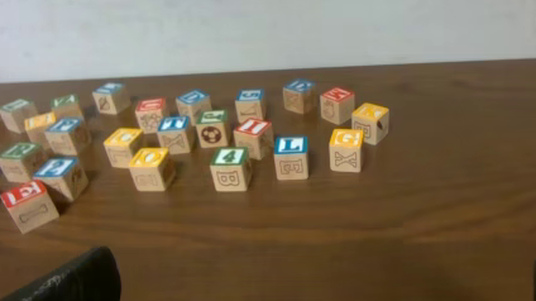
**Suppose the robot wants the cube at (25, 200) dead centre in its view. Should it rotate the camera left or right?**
left

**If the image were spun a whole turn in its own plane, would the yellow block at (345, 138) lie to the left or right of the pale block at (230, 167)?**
right

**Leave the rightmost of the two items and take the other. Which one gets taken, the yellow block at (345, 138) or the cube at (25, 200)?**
the cube

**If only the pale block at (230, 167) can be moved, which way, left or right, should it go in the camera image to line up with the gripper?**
right

